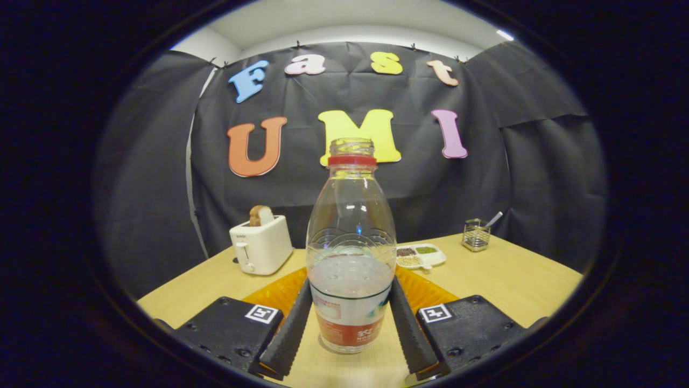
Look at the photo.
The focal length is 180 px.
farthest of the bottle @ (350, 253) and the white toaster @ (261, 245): the white toaster
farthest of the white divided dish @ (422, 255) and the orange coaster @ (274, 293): the white divided dish
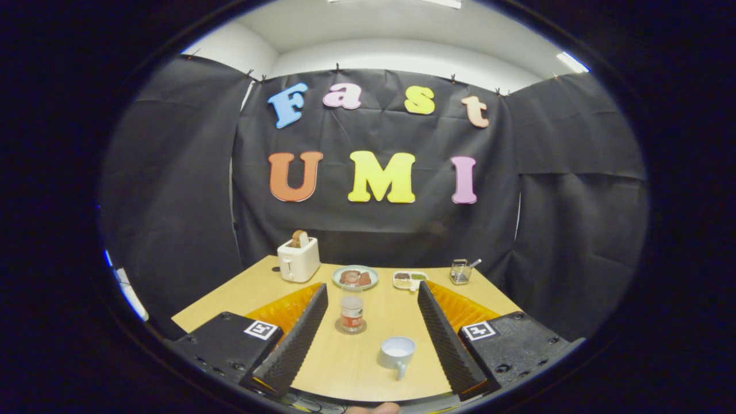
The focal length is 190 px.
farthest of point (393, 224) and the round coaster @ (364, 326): point (393, 224)
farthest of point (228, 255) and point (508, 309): point (228, 255)
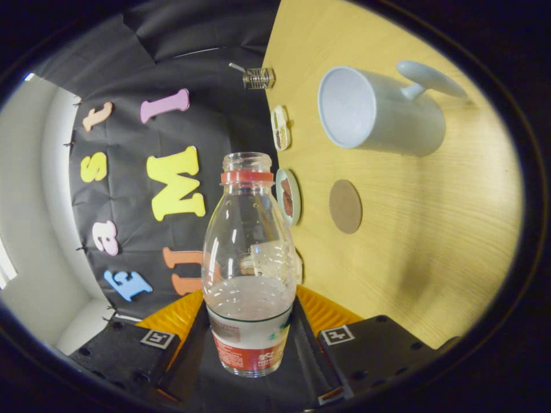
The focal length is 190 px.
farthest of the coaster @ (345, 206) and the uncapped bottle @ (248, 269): the coaster
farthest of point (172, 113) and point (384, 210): point (172, 113)
